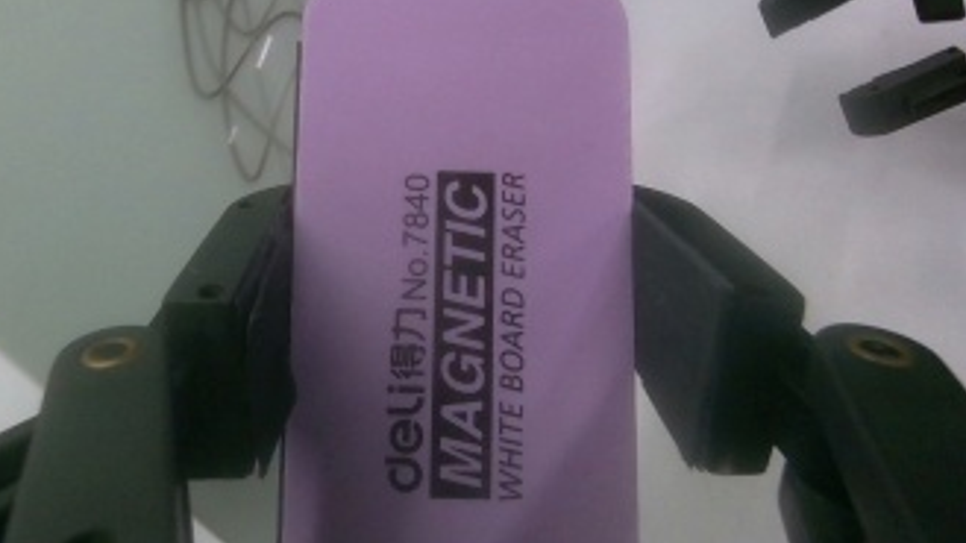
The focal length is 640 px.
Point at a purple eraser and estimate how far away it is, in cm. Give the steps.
Pixel: (459, 435)
Edge pixels: (295, 258), (629, 258)
Apparent size = 629 − 295 = 334 px
Real size ≈ 4.3 cm
Distance from the camera = focal length × real size ÷ apparent size = 640 × 4.3 ÷ 334 = 8.2 cm
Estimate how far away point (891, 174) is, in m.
0.32
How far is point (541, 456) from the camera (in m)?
0.08
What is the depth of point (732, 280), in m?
0.07
